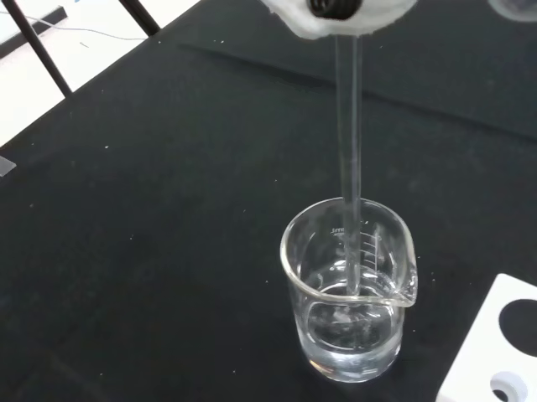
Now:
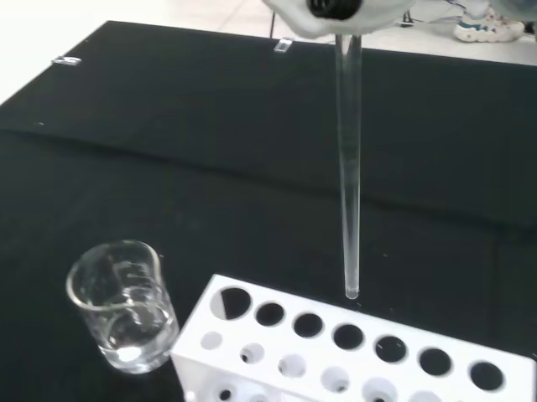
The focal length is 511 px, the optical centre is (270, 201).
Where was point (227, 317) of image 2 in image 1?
[514, 343]
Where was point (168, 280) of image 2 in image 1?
hidden
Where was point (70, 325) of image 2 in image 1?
[255, 293]
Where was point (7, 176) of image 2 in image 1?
[185, 98]
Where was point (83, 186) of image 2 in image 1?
[270, 119]
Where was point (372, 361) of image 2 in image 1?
out of view
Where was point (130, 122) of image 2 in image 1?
[326, 48]
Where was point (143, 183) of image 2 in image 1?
[343, 124]
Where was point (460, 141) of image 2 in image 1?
out of view
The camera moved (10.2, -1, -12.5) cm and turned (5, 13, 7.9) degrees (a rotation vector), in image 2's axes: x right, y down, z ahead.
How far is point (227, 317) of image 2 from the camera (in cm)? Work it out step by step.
Same point in image 1: (514, 343)
Lens distortion: small
Without the rotation = (514, 343) rotated by (-5, -13, -7.9) degrees = (406, 353)
Shift in x = 406 - 227 = 179 px
Pixels from centre = 406 - 270 = 136 px
Depth = (focal length × move right - pixels from centre × move ahead) / shift = (511 × 10.2 - 136 × (-12.5)) / 179 = (5212.2 - (-1700)) / 179 = 6912.2 / 179 = 38.6 cm
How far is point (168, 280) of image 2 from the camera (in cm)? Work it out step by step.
Same point in image 1: hidden, so can't triangulate
Estimated depth ≈ 50.7 cm
